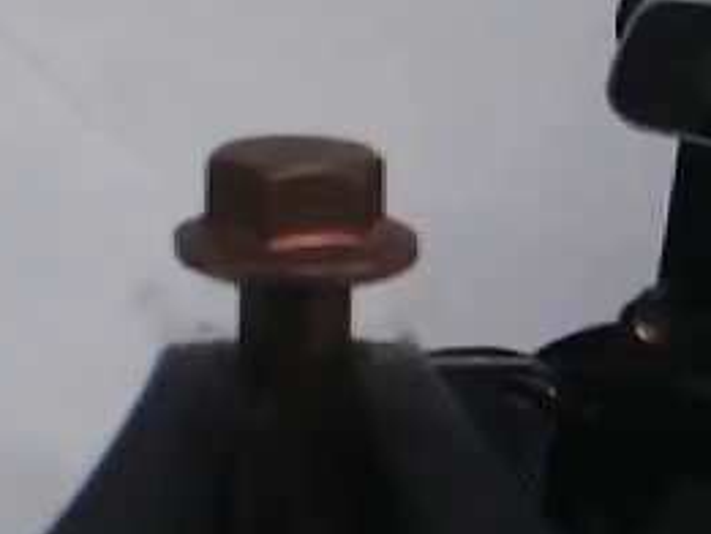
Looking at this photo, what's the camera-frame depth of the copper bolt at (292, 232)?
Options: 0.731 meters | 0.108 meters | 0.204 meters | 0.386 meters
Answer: 0.108 meters
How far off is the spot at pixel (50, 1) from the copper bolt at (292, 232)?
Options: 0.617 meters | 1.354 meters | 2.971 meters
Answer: 0.617 meters
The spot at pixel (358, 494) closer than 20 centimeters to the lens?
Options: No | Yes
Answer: Yes
